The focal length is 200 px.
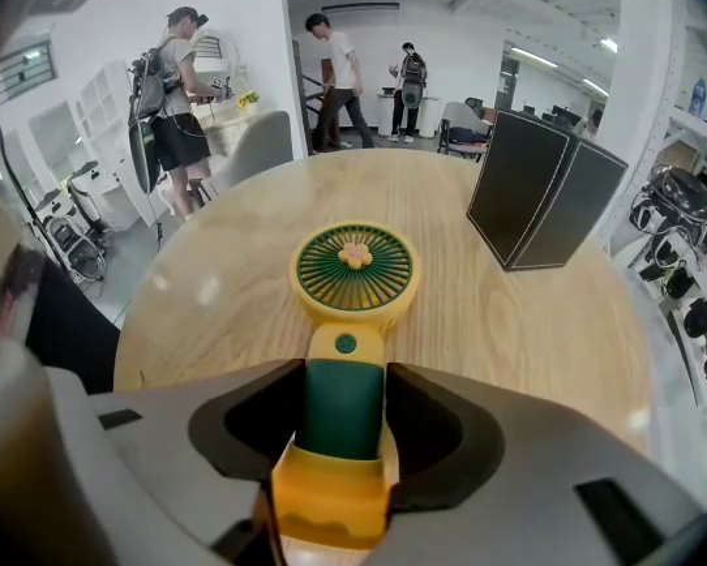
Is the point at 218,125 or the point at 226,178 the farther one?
the point at 218,125

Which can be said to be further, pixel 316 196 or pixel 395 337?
pixel 316 196

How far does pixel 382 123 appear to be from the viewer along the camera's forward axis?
3.019 meters

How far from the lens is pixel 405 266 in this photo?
0.353 ft

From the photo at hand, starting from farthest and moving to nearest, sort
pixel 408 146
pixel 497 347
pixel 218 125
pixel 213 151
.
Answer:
pixel 408 146
pixel 213 151
pixel 218 125
pixel 497 347

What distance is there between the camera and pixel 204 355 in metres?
0.118

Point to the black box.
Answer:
(540, 189)

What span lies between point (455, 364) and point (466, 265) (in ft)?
0.291

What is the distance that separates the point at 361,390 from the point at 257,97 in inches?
70.40

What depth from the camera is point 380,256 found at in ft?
0.360

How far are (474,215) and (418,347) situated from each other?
159mm

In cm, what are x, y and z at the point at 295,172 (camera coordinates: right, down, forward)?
(-9.9, -18.8, 30.1)

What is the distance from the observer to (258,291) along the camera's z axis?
0.497 ft

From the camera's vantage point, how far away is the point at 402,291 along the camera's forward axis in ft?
0.335

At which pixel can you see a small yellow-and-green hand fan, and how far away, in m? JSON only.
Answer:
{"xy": [354, 273], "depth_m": 0.106}

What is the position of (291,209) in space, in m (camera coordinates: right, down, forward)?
(-0.076, -0.090, 0.226)

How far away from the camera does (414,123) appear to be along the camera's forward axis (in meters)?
2.750

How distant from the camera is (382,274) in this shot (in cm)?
10.6

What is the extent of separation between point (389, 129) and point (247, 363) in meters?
4.207
